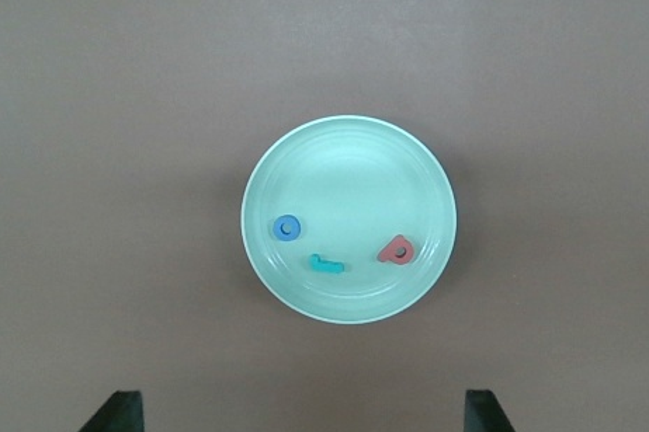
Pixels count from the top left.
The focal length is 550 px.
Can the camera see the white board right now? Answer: no
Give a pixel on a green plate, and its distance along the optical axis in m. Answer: 350,142, 0.504m
